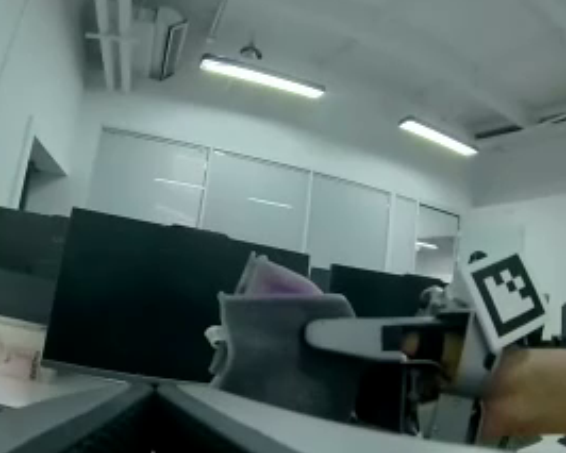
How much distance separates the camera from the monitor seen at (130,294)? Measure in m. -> 0.56
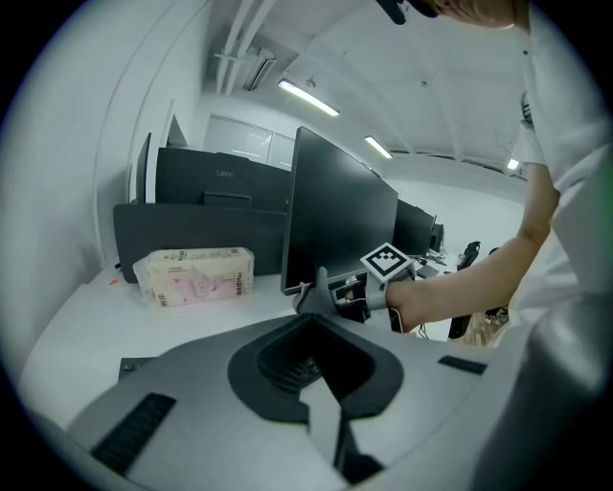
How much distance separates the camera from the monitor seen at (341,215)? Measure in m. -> 0.34
